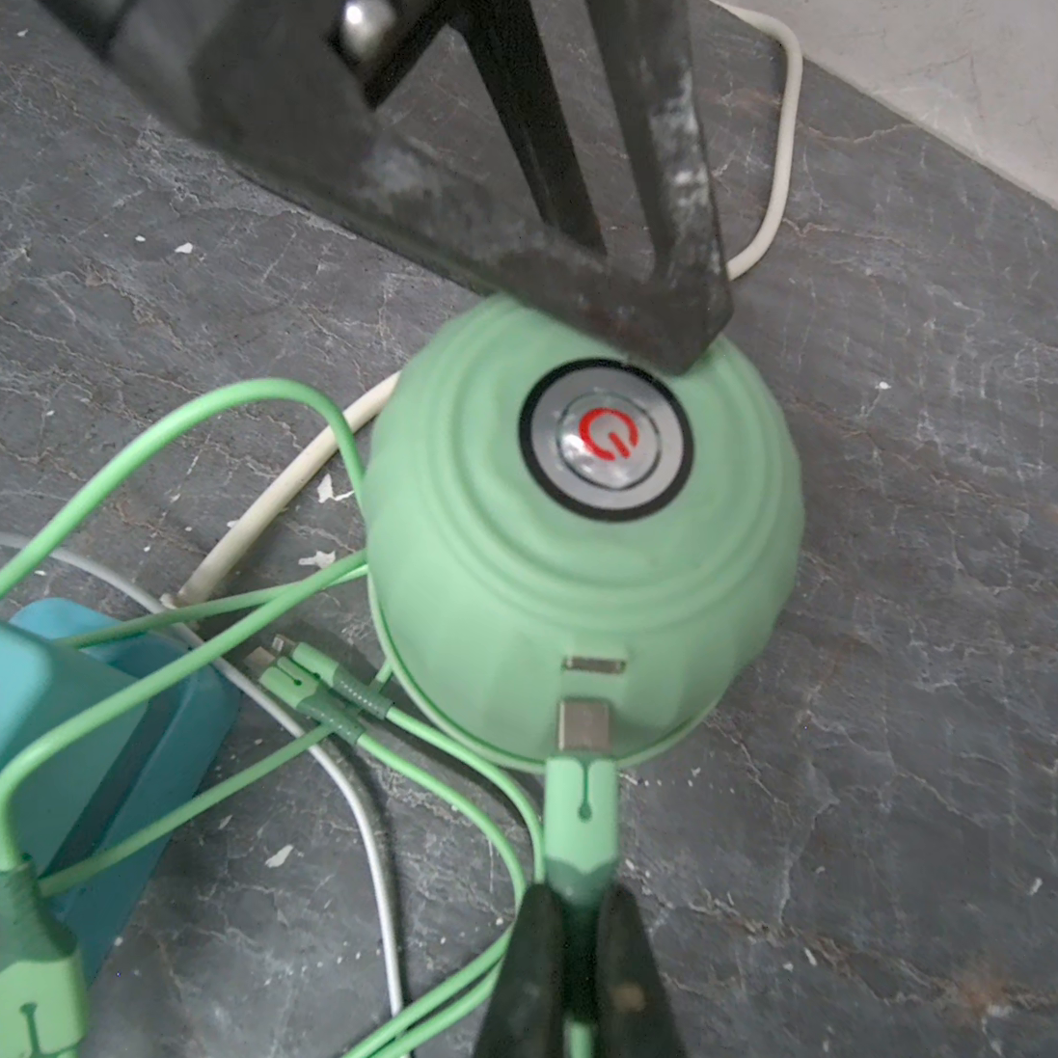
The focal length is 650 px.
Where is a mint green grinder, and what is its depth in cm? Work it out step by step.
Pixel: (582, 499)
Endpoints: (363, 505), (792, 585)
Size in the image = √((792 − 363)² + (585 − 505)²) = 436 px
Actual size ≈ 7.4 cm
Depth = focal length × actual size ÷ size in the image = 650 × 7.4 ÷ 436 = 11.0 cm
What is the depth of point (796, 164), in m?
0.309
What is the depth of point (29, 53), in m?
0.267
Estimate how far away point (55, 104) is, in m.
0.259
